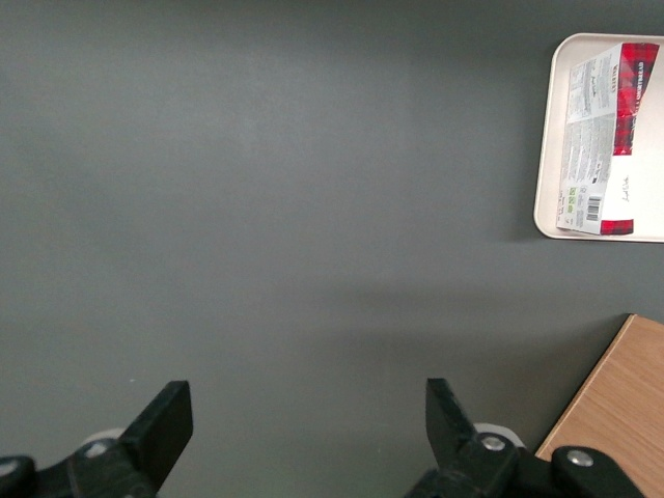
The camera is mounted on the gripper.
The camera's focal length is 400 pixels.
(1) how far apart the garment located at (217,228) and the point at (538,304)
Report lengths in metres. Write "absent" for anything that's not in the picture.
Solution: absent
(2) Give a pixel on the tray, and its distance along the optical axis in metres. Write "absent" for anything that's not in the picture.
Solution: (550,135), 0.541m
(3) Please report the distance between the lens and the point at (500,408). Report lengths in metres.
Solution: 0.607
